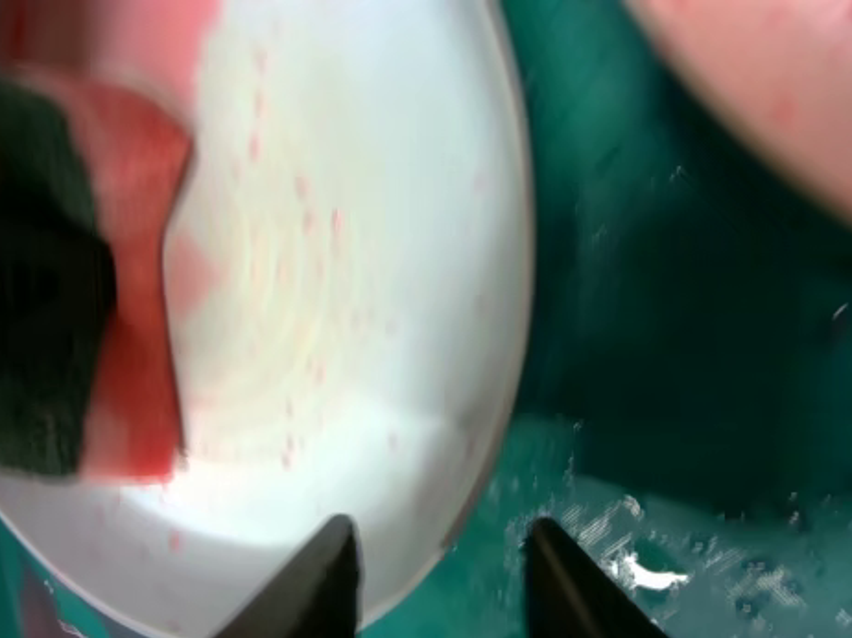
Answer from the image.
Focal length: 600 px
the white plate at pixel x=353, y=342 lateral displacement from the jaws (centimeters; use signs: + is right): -1.8
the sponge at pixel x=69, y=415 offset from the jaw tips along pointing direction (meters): 0.048
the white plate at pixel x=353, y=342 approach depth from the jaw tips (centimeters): 4.2
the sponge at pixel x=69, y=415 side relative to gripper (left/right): left
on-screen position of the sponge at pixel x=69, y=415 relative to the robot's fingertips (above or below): above
